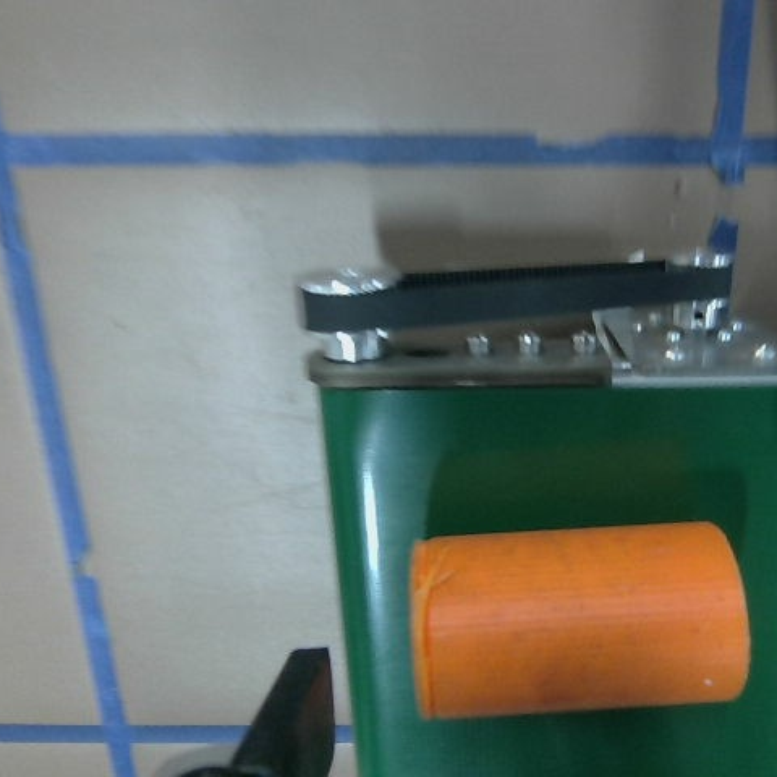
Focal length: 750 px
the plain orange cylinder along-axis offset from the jaw tips: 2.6 centimeters.
the plain orange cylinder lateral displacement from the jaws: 0.9 centimeters right.
